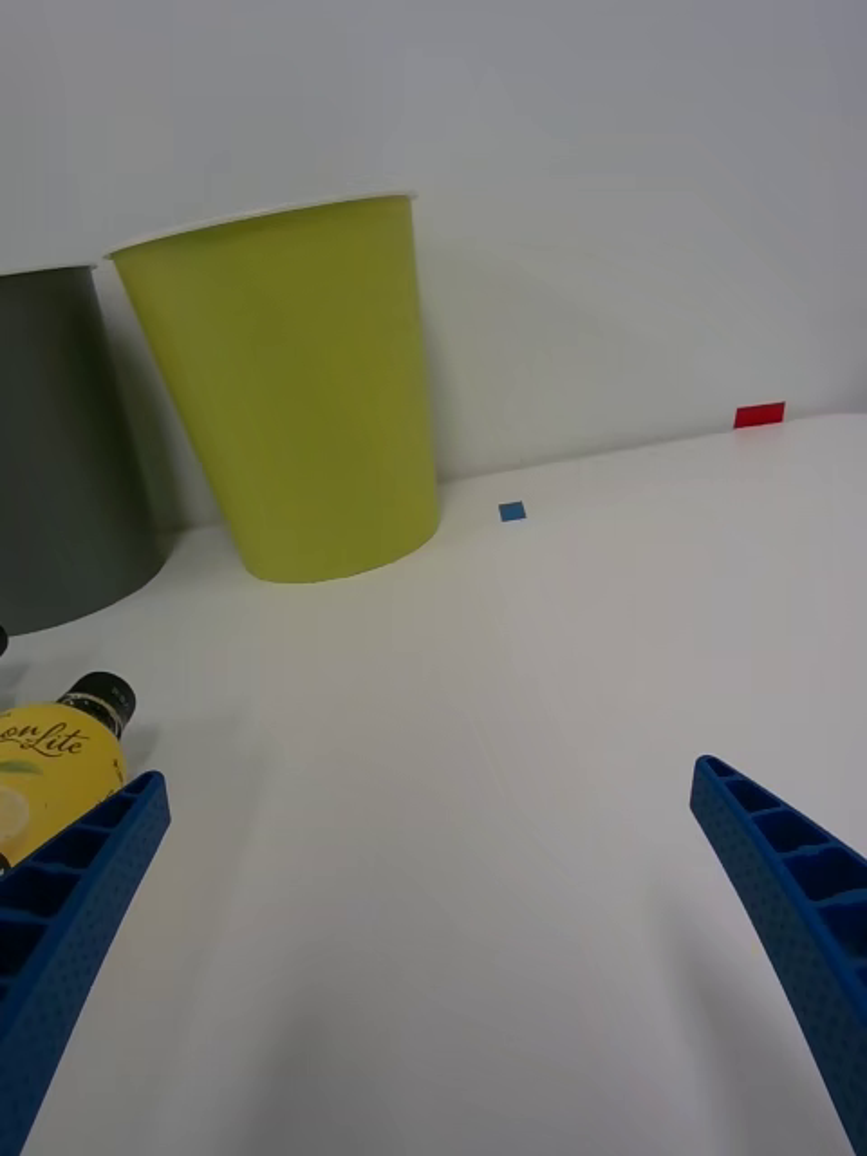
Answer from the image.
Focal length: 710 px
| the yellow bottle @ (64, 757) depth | 0.261 metres. |
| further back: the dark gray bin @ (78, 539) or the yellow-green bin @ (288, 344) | The dark gray bin. |
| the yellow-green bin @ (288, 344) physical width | 0.165 metres. |
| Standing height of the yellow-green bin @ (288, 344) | 0.224 metres. |
